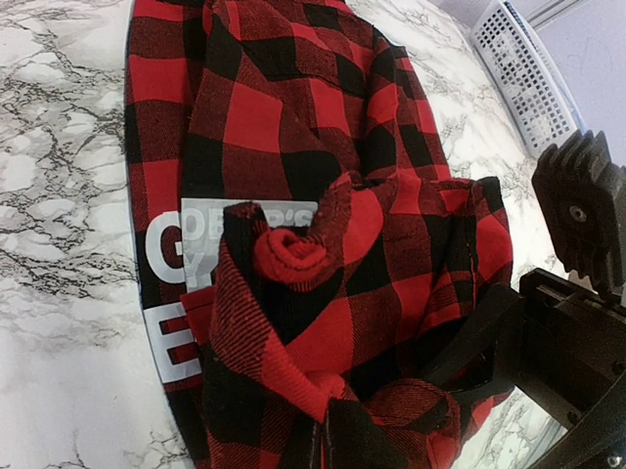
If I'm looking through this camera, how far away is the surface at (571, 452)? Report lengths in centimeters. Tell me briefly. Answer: From the lens, the surface at (571, 452) is about 7.5 cm away.
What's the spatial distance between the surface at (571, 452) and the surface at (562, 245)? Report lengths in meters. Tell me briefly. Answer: The distance from the surface at (571, 452) to the surface at (562, 245) is 0.083 m.
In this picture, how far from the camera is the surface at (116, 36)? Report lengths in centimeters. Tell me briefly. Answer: The surface at (116, 36) is at a depth of 16.4 cm.
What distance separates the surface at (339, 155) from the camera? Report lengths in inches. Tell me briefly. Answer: The surface at (339, 155) lies at roughly 8.6 in from the camera.
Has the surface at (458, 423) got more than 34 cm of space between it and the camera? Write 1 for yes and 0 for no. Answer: 0
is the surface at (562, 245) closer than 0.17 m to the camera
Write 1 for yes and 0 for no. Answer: 1
